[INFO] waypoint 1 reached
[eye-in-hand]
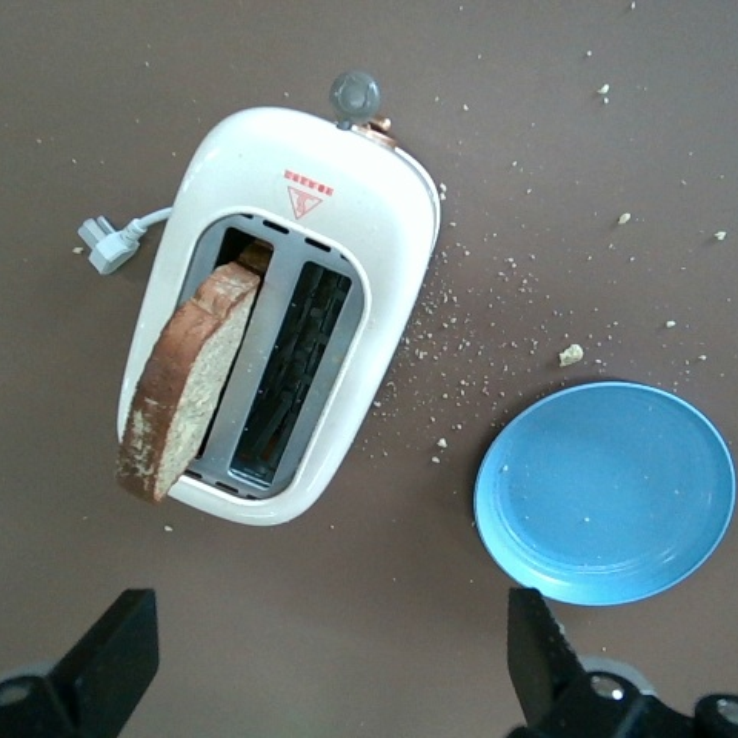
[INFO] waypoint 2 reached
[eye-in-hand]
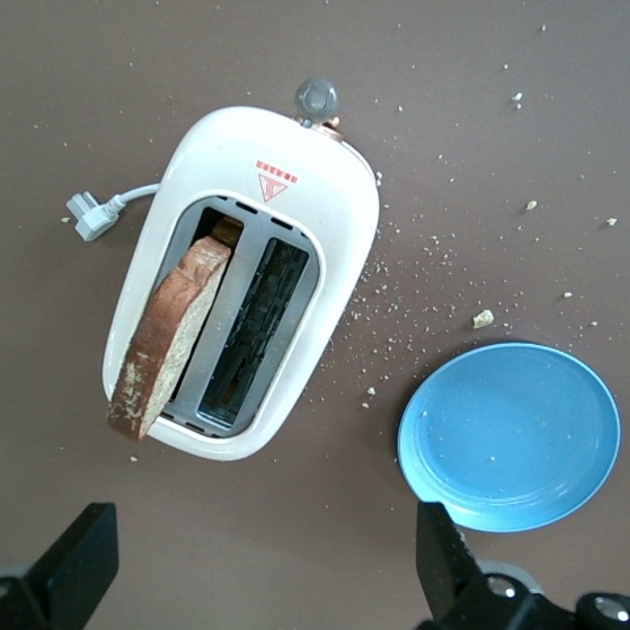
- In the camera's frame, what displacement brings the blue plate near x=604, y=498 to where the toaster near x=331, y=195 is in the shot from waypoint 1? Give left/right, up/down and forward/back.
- 20.8 centimetres to the left, 18.3 centimetres up, 20.8 centimetres back.
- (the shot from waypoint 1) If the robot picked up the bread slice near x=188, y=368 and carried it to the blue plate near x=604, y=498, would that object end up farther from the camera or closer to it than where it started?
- Farther.
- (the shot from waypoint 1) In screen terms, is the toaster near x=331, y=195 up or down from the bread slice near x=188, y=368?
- Up.
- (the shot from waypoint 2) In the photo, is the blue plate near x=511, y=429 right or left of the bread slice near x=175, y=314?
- Right.
